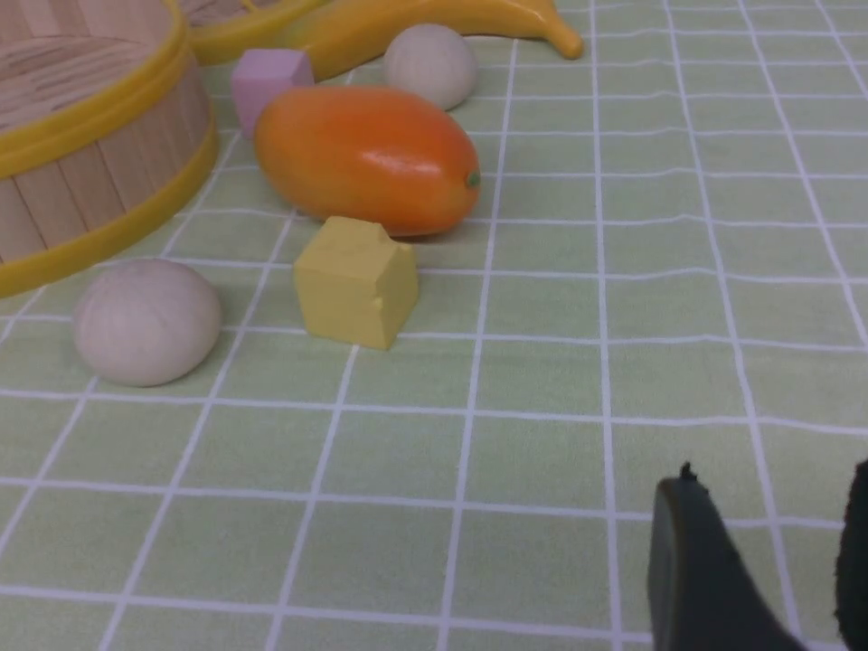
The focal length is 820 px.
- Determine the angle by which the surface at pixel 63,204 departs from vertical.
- Roughly 0 degrees.
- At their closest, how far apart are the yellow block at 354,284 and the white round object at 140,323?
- Roughly 3cm.
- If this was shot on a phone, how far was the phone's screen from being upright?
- Roughly 42 degrees.
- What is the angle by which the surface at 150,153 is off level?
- Roughly 87 degrees.
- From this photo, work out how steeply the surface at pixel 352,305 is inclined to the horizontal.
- Roughly 89 degrees.
